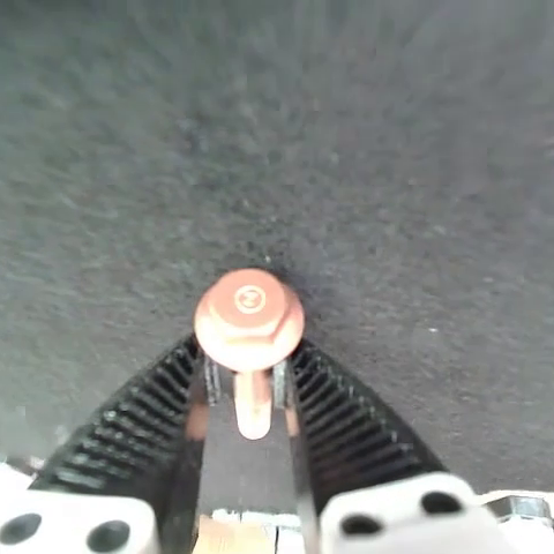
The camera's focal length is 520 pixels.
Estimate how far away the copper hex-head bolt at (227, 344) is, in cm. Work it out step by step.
Physical size ≈ 1.8 cm
Opposite edges: (195, 333), (278, 362)
Apparent size = sqrt((278 - 195)^2 + (362 - 333)^2) = 88 px
Depth = focal length * physical size / apparent size = 520 * 1.8 / 88 = 10.6 cm
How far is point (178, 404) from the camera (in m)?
0.099
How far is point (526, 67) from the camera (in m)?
0.069
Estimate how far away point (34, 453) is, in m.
0.215
